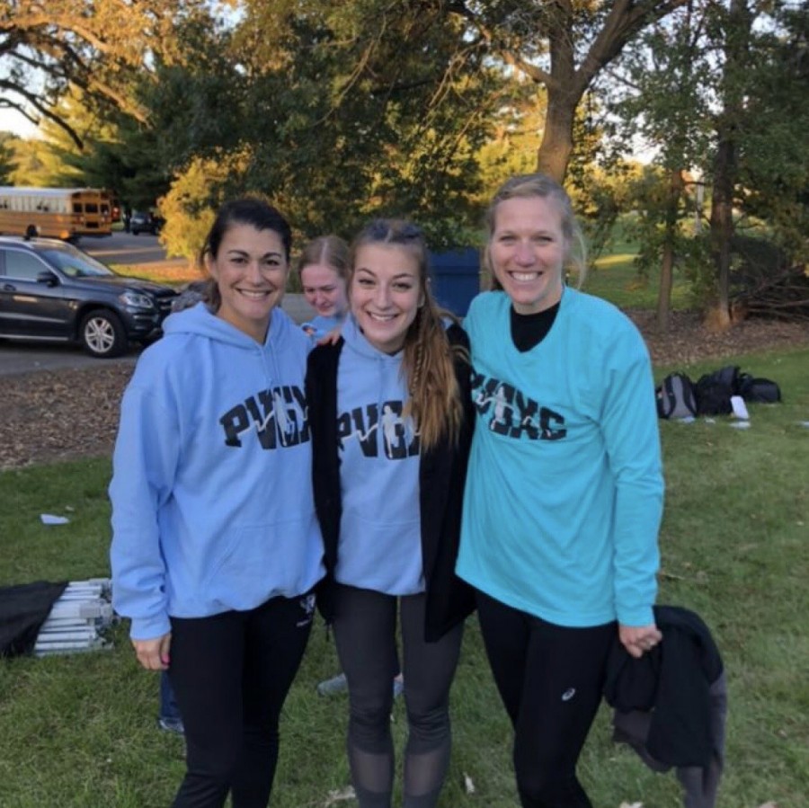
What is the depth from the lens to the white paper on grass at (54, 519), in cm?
573.8
